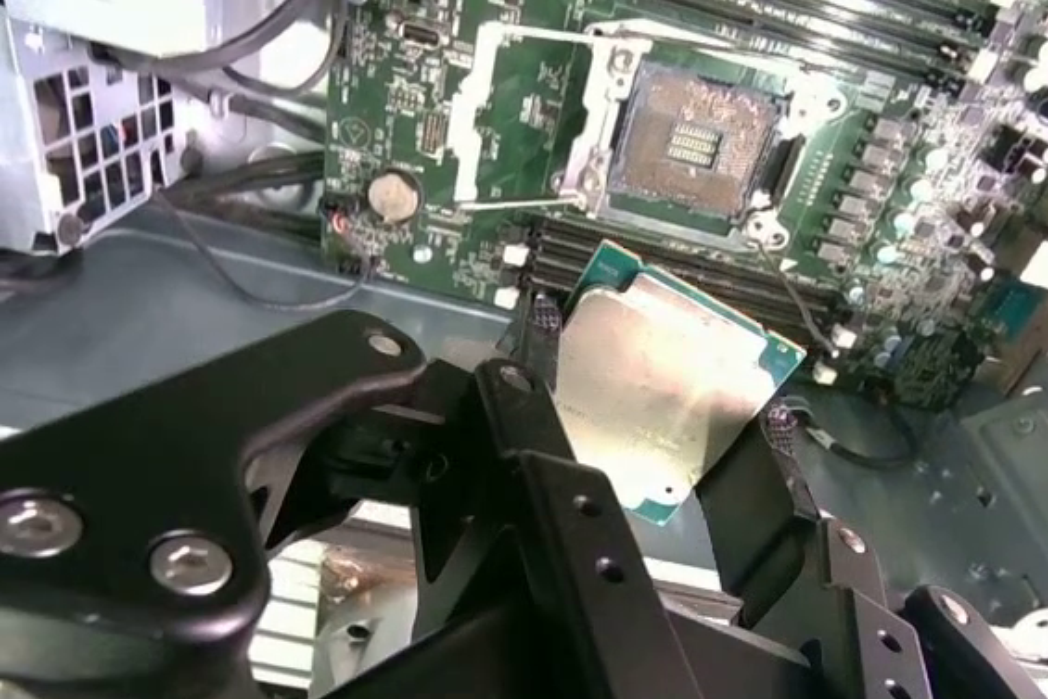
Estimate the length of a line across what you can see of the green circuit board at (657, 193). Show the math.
Real size ~ 29.5 cm
Opposite edges: (327, 193), (1043, 193)
Size in the image = 1043 - 327 = 716 px
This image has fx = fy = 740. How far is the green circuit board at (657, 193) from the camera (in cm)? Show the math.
Distance from the camera = focal length * real size / size in the image = 740 * 29.5 / 716 = 30.5 cm
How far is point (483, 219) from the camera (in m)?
0.31
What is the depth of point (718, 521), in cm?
15.4
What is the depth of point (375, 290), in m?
0.32
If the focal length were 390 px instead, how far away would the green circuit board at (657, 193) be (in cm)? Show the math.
Distance from the camera = focal length * real size / size in the image = 390 * 29.5 / 716 = 16.1 cm
